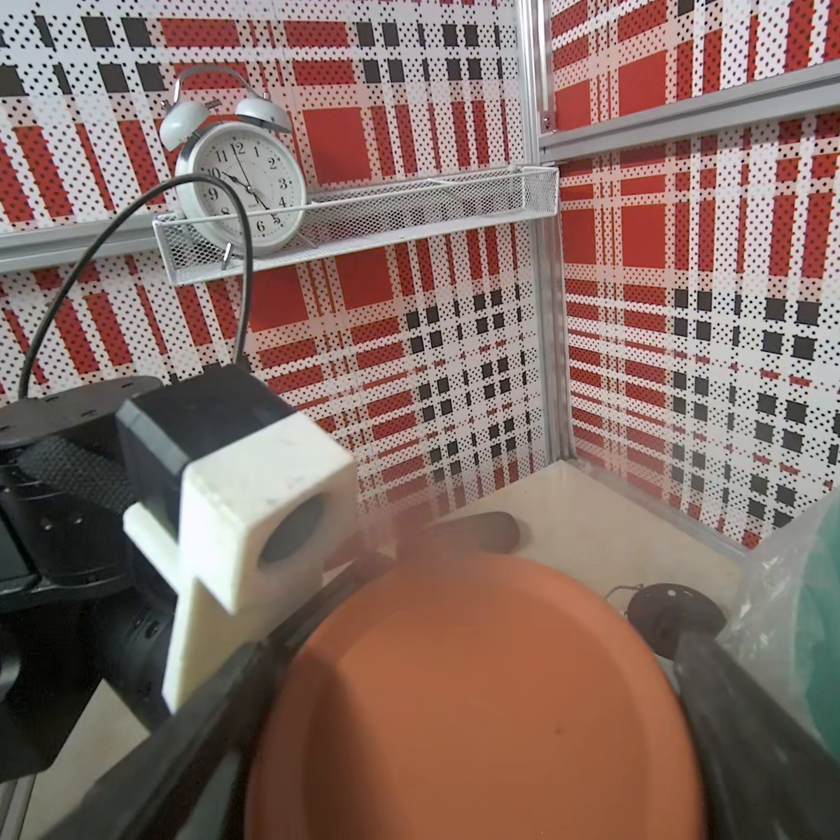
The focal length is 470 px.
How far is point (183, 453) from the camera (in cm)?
9.7
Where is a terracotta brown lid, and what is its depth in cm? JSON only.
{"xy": [477, 710], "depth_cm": 8.5}
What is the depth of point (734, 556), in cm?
58.2
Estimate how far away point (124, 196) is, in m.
0.46
